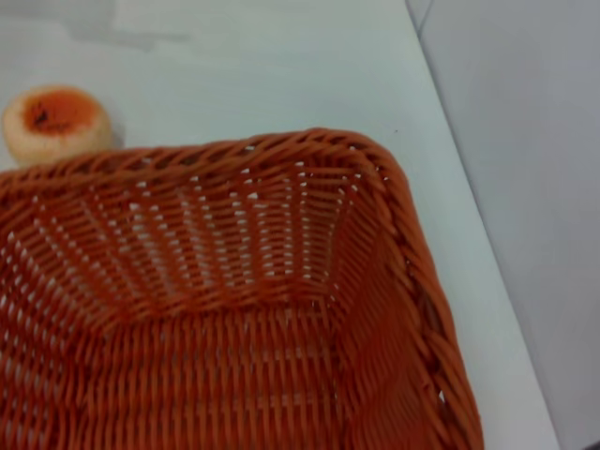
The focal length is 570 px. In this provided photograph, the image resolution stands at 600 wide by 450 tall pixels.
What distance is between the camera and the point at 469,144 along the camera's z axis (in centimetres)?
44.7

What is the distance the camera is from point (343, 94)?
485 mm

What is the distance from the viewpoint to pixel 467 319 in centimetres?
37.8

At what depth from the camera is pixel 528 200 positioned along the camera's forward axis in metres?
0.379

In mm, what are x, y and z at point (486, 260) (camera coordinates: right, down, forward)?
(128, 24, 405)

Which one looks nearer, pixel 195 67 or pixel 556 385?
pixel 556 385

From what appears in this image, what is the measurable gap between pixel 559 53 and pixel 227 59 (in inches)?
10.42

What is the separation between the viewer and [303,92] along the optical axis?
478 millimetres

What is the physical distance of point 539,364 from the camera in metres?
0.362

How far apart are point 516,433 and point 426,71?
1.021 ft

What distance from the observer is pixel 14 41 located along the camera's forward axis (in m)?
0.462

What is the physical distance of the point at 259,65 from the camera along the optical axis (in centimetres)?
49.0

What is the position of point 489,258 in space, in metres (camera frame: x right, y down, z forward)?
(0.131, 0.023, 0.407)

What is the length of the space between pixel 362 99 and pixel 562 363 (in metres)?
0.257

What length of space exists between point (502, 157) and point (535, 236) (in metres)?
0.067

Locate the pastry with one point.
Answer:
(56,122)

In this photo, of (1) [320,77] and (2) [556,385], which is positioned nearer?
(2) [556,385]
